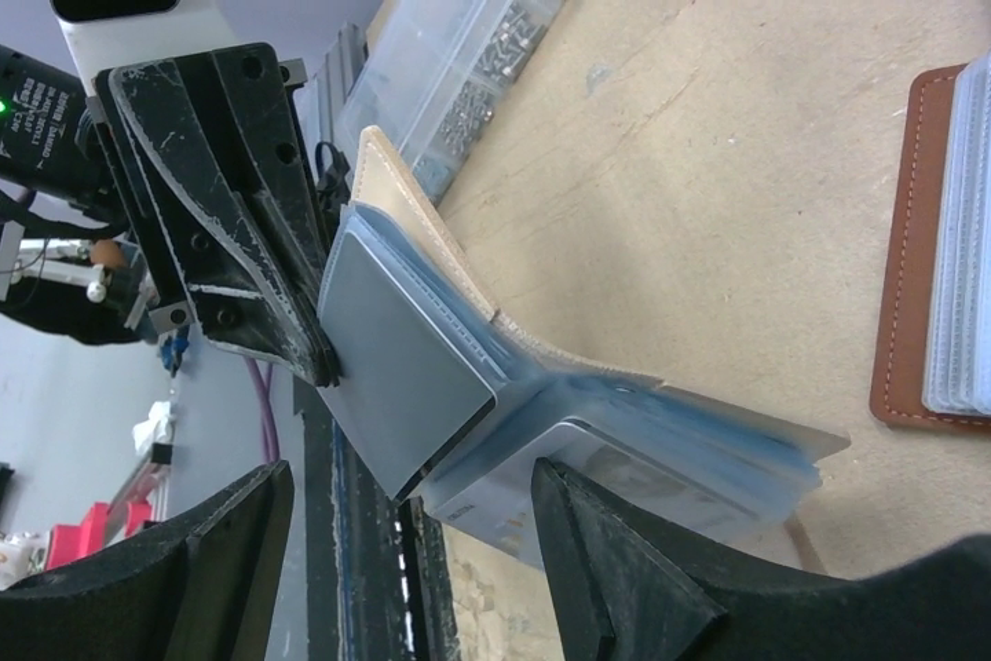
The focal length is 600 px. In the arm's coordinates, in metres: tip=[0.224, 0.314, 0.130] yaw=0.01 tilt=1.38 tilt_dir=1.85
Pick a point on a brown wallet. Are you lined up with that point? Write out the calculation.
Brown wallet: at (898, 371)
Spot straight below the gripper: (477, 497)
Error right in the picture ≈ 0.077 m
Error up in the picture ≈ 0.029 m
Picture right, in the arm's axes = (cos(yaw), sin(yaw)) = (cos(0.01), sin(0.01)) = (1.000, 0.010)
Picture up, in the arm's axes = (-sin(yaw), cos(yaw)) = (-0.010, 1.000)
Move = error right × picture right + error up × picture up = 0.077 × (1.000, 0.010) + 0.029 × (-0.010, 1.000) = (0.077, 0.030) m
New position = tip + move = (0.224, 0.314) + (0.077, 0.030) = (0.301, 0.344) m
Length of the move = √(0.077² + 0.030²) = 0.083 m
Lined up (within 0.02 m)? 0.083 ≥ 0.02, so no
